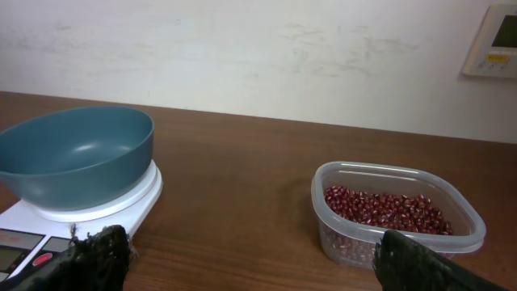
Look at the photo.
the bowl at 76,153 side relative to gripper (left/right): Left.
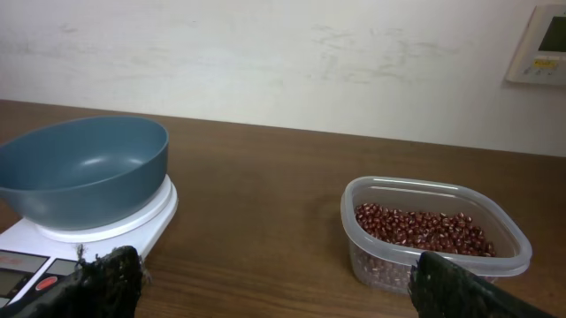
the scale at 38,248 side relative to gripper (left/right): Left.
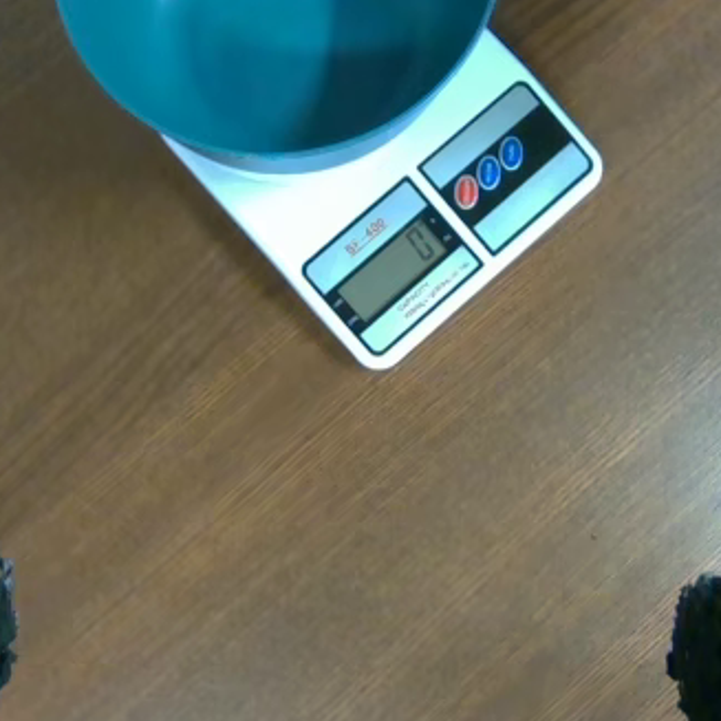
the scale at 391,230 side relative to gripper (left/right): Right.
